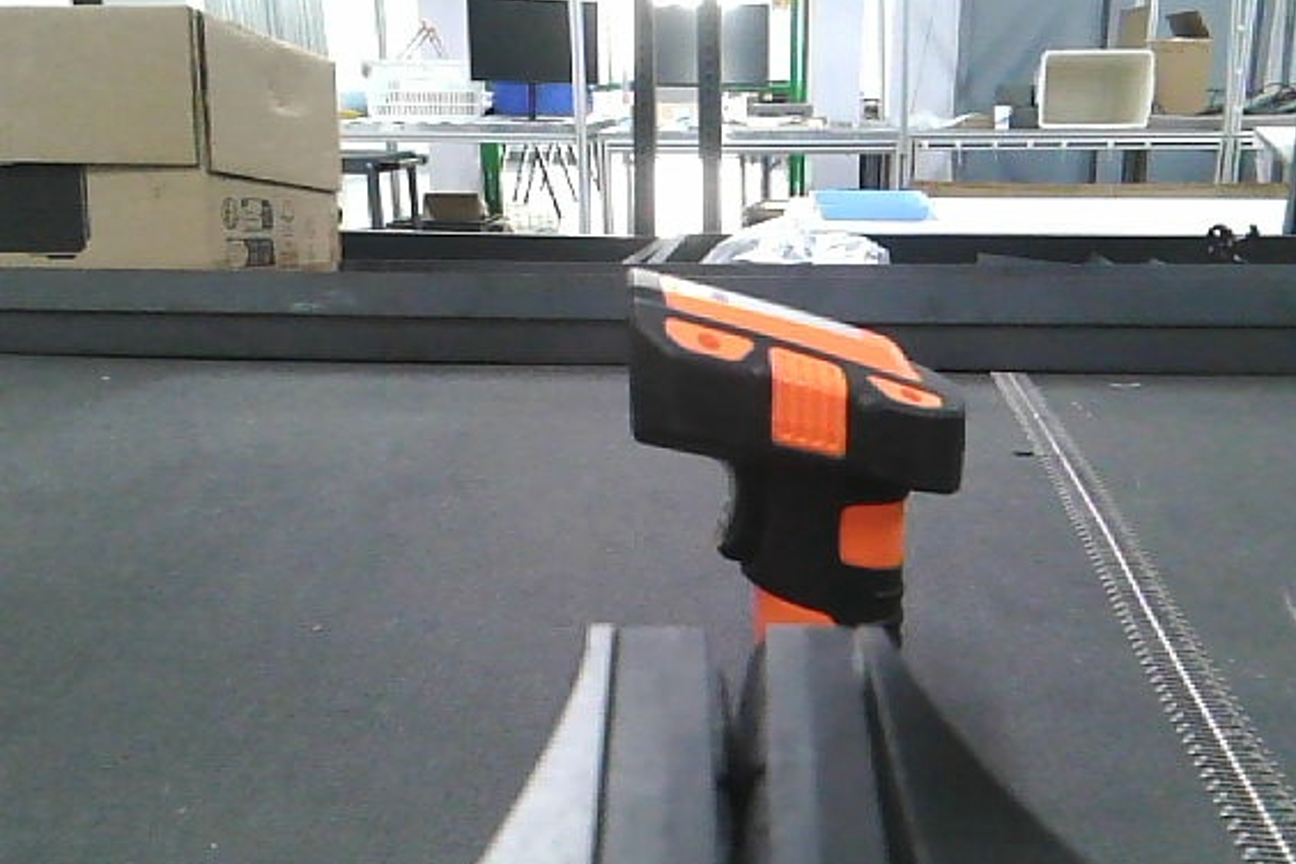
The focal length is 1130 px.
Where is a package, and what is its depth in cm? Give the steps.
Location: (166, 134)
Endpoints: (170, 8), (170, 267)
Apparent span = 267 − 8 = 259 px
True span ≈ 21.6 cm
Depth = focal length × true span / apparent span = 1130 × 21.6 / 259 = 94.2 cm
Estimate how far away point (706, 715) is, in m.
0.100
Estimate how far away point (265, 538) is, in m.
0.615
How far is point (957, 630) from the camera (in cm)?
50.6
